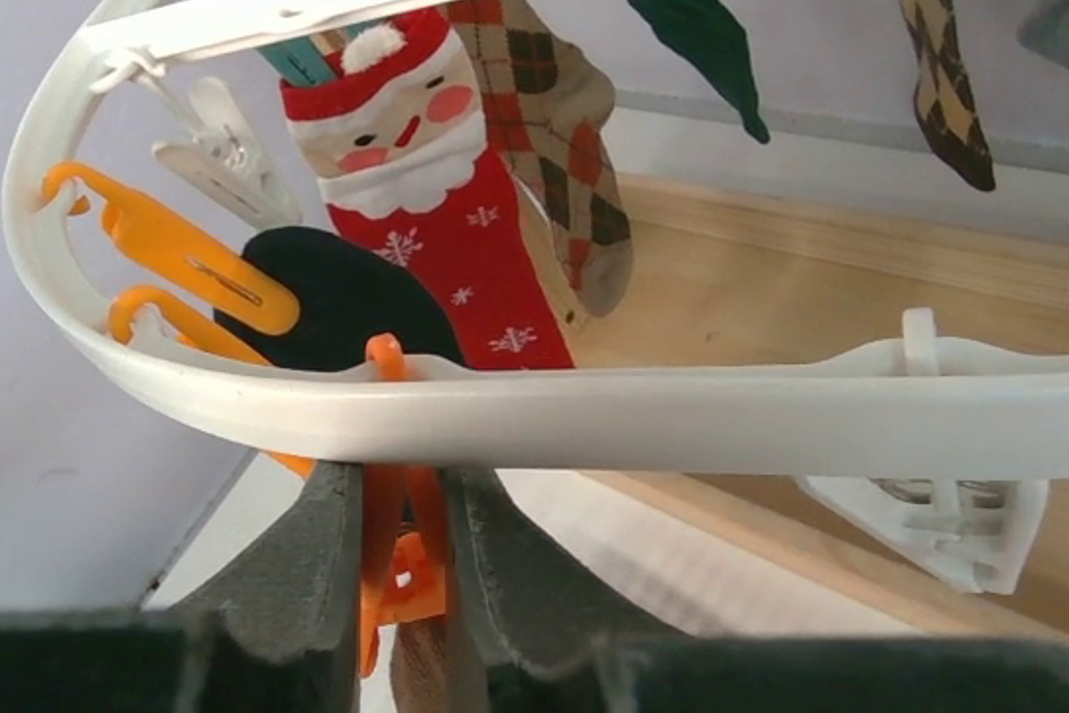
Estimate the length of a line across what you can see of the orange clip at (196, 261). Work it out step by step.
Actual size ≈ 6.9 cm
Edges: (50, 173), (296, 321)
Size in pixels = √((296 − 50)² + (321 − 173)²) = 287 px
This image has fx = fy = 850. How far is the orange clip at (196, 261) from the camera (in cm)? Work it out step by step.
Distance from the camera = focal length × actual size / size in pixels = 850 × 6.9 / 287 = 20.4 cm
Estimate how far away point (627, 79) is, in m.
0.808
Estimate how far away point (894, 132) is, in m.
0.642
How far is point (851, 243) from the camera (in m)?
0.609
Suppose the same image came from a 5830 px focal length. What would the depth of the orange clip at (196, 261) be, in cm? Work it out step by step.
Distance from the camera = focal length × actual size / size in pixels = 5830 × 6.9 / 287 = 140.2 cm
